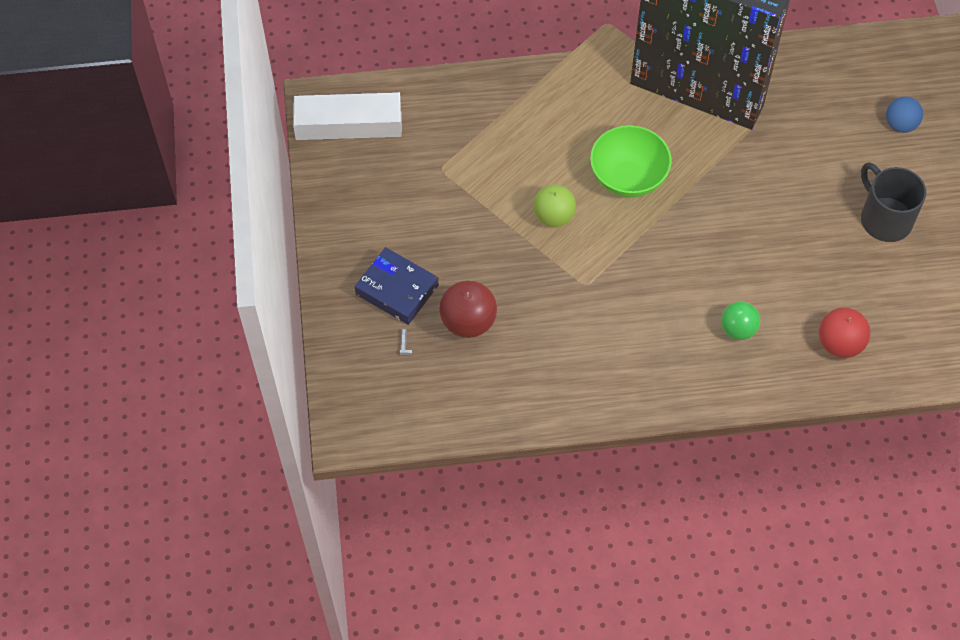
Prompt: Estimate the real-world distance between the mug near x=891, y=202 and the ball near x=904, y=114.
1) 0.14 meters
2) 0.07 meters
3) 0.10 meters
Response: 1

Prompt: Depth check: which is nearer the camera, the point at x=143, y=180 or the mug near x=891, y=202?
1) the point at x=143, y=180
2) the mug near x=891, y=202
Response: 2

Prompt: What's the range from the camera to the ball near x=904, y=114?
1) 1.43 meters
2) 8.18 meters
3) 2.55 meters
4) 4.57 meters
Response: 3

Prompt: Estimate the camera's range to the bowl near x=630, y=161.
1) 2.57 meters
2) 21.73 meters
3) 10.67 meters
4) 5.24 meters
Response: 1

